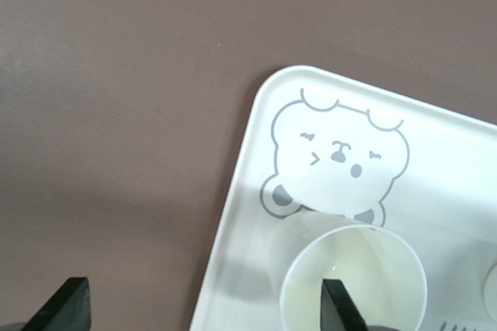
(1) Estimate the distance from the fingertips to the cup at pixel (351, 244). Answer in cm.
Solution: Looks like 14.4cm.
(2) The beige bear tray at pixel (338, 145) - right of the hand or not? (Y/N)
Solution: Y
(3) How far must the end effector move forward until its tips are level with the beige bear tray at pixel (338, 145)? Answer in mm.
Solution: Estimated 115mm.
